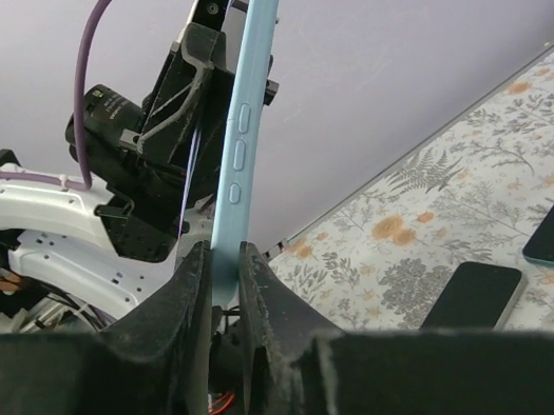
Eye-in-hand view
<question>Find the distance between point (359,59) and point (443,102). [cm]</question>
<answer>18.1 cm.</answer>
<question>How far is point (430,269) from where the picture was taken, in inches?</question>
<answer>21.7 in.</answer>
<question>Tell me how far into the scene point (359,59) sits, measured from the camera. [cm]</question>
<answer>78.4 cm.</answer>
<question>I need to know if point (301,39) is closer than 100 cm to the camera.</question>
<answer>Yes.</answer>
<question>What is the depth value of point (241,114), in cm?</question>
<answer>15.2 cm.</answer>
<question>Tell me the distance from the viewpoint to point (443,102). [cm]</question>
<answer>84.5 cm.</answer>
